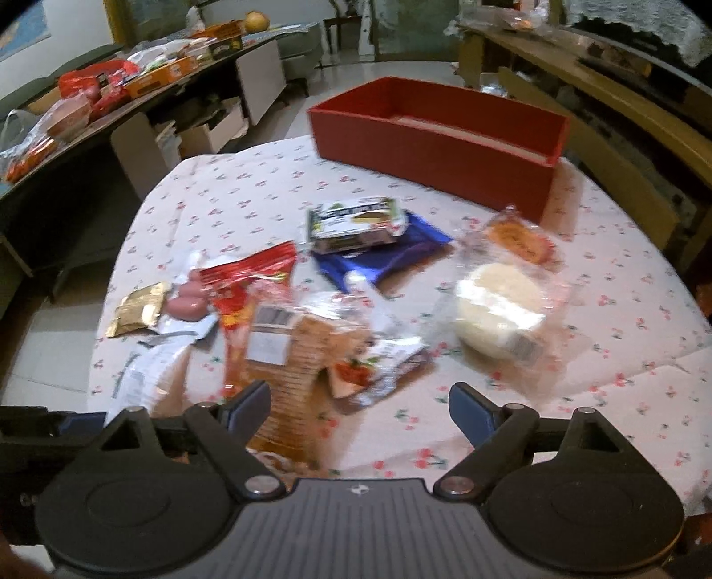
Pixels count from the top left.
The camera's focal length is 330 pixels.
the point at (109, 350) vs the brown cracker bag at (302, 356) closest: the brown cracker bag at (302, 356)
deeper object, the point at (250, 258) vs the point at (467, 334): the point at (250, 258)
spatial distance the brown cracker bag at (302, 356) to the point at (349, 258): 10.4 cm
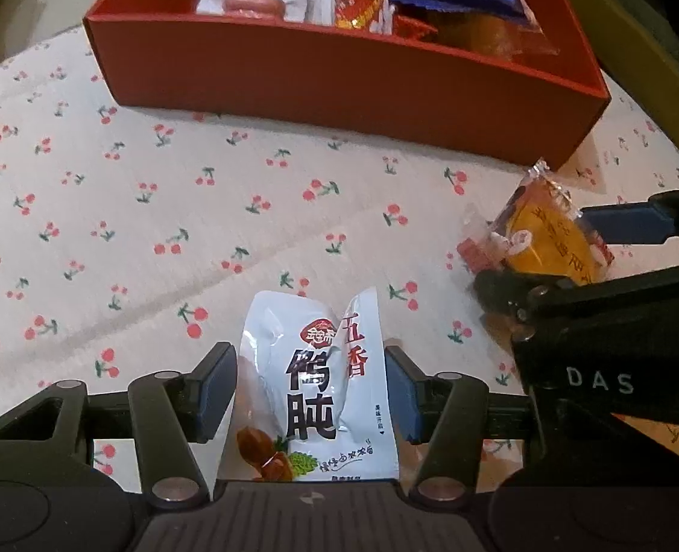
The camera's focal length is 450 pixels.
the white pouch at (313, 388) vs the point at (543, 242) closest: the white pouch at (313, 388)
spatial distance the white pouch at (313, 388) to the red box at (325, 87): 15.2 cm
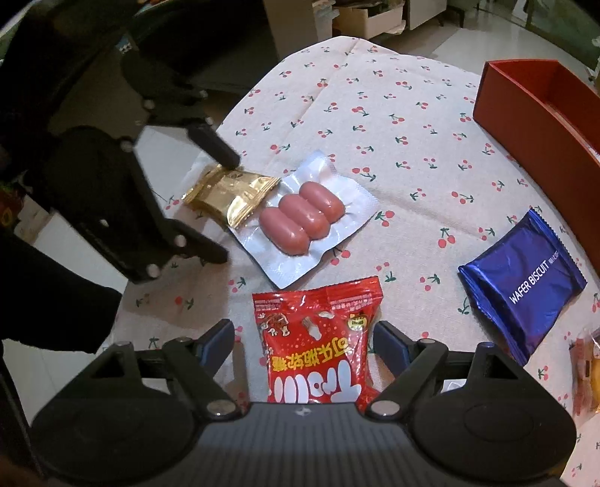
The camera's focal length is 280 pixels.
the red candy bag at (319, 344) vs the sausages at (302, 217) closest: the red candy bag
spatial distance the red candy bag at (319, 344) to the point at (351, 226): 8.6 cm
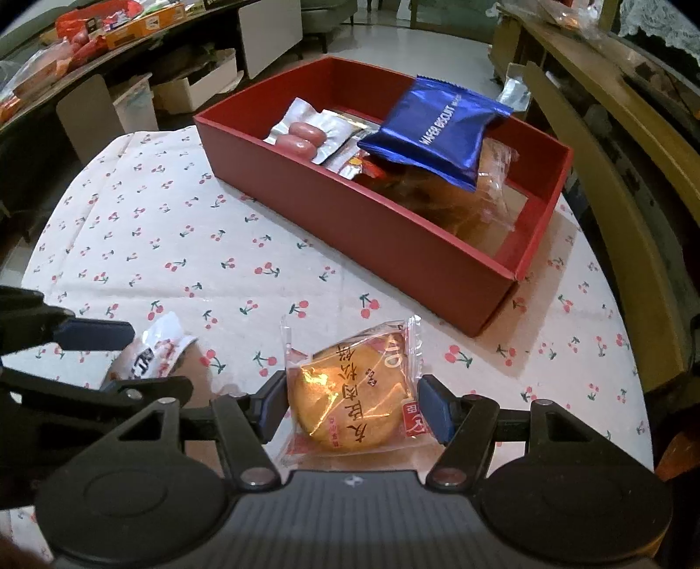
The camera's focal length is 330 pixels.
spatial distance the point at (513, 217) to the blue wafer packet at (438, 131): 12.2 cm
